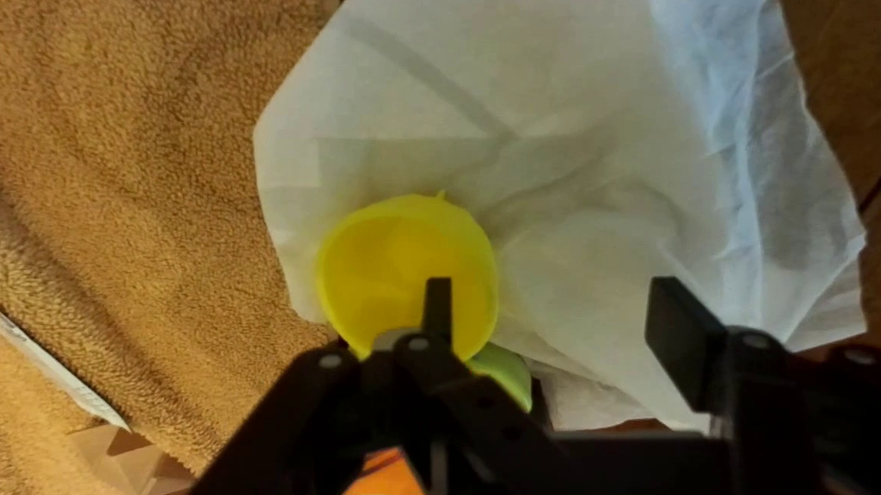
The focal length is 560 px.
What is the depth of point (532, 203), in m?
0.19
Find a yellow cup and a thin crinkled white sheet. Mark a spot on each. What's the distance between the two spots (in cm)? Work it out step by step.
Yellow cup: pixel (402, 254), depth ≈ 17.7 cm
Thin crinkled white sheet: pixel (570, 169), depth ≈ 17.8 cm
Gap across the image ≈ 6.0 cm
Depth gap = 17.8 - 17.7 = 0.1 cm
Total distance = √(gap across the image² + depth gap²) = √(6.0² + 0.1²) = 6.0 cm
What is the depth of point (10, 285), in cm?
21.4
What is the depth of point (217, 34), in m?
0.17
